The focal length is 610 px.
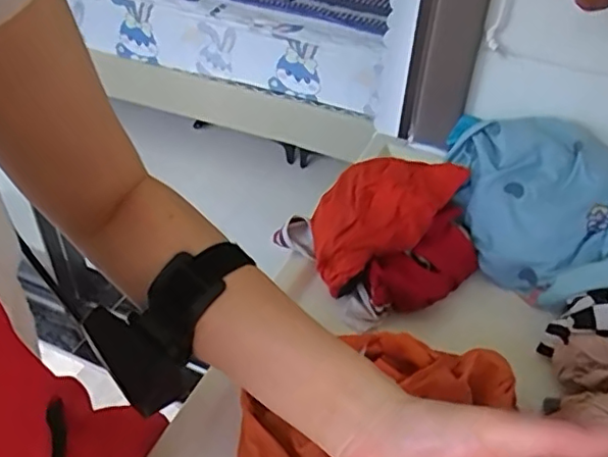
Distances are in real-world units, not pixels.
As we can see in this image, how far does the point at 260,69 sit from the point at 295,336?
218.5 centimetres

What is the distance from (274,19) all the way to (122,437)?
2.160 metres

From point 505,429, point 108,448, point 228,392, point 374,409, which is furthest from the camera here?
point 228,392

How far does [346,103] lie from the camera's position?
2.281 meters

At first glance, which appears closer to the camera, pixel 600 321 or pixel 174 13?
pixel 600 321

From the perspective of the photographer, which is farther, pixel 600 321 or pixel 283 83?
pixel 283 83

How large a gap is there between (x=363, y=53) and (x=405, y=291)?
1.773 metres

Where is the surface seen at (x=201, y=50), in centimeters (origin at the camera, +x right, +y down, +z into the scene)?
(-41.5, -72.0, 246.8)

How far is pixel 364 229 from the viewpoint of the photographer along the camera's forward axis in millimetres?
563

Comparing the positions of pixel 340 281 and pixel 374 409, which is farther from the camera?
pixel 340 281

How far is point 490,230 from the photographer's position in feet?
1.972

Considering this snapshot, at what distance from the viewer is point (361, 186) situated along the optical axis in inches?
23.08

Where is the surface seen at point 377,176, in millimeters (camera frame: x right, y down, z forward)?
(72, -50, 596)

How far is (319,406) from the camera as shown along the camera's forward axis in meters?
0.324

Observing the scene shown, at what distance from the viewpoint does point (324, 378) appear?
32.3 centimetres

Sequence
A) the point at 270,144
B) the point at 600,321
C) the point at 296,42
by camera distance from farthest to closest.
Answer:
the point at 270,144
the point at 296,42
the point at 600,321

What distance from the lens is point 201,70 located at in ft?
8.247

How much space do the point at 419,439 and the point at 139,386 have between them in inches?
6.44

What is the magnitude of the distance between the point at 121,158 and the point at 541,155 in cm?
43.6

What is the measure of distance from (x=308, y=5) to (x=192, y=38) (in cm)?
53.0

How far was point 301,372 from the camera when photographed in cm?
32.9

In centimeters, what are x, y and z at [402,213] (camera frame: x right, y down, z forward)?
(9.2, -1.4, 56.9)

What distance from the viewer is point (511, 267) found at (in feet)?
1.955
